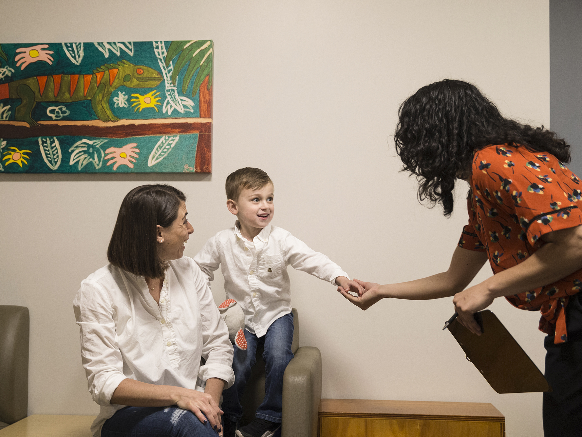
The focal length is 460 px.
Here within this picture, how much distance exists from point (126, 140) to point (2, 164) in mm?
779

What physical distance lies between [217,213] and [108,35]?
4.13 feet

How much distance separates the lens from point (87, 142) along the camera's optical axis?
2669 mm

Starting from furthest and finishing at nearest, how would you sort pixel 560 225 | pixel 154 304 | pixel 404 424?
1. pixel 404 424
2. pixel 154 304
3. pixel 560 225

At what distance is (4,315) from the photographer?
2561 mm

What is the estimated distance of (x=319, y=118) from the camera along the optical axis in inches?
104

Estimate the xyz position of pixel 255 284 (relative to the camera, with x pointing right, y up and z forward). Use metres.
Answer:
(-0.18, -0.34, 2.35)

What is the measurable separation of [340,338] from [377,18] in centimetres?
186

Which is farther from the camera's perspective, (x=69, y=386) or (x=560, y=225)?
(x=69, y=386)

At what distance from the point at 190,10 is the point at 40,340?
2155mm

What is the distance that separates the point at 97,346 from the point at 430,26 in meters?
2.37

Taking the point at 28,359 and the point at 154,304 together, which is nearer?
the point at 154,304

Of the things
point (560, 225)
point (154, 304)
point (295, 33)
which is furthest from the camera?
point (295, 33)

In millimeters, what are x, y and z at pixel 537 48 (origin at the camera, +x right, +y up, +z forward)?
(1388, 958, 2566)

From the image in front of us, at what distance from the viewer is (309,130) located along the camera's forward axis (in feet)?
8.68

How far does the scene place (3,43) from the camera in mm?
2736

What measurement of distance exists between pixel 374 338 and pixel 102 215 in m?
1.75

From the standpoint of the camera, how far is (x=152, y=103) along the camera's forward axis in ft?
8.66

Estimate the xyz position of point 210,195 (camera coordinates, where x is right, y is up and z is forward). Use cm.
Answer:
(-47, 14, 266)

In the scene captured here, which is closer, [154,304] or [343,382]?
[154,304]

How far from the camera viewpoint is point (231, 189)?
2.36m

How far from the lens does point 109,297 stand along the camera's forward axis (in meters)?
1.56

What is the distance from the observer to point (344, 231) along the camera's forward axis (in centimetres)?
262
